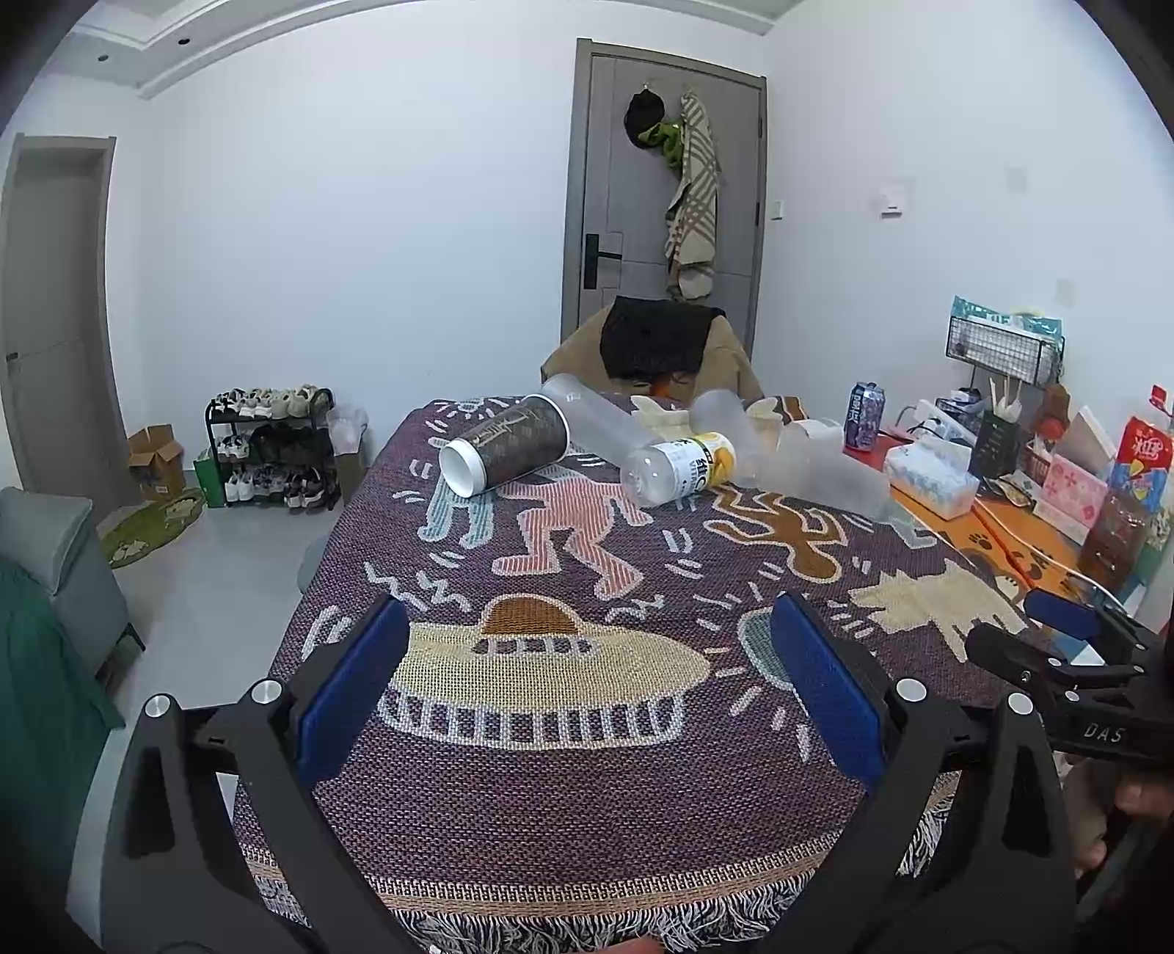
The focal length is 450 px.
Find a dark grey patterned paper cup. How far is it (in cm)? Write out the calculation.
Position in the image: (523, 439)
Opposite edges: (447, 482), (563, 416)
Span in pixels = √((563 - 447)² + (482 - 416)²) = 133 px
Real span ≈ 15.1 cm
Distance = focal length × real span / span in pixels = 450 × 15.1 / 133 = 51.1 cm
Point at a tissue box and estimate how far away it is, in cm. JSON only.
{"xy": [943, 488], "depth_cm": 47.0}
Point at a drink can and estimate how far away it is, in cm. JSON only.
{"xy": [866, 405], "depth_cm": 65.1}
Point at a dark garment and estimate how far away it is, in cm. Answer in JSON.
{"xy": [646, 339], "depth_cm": 116.2}
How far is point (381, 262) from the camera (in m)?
1.59
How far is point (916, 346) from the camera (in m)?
1.01
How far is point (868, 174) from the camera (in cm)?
102.7
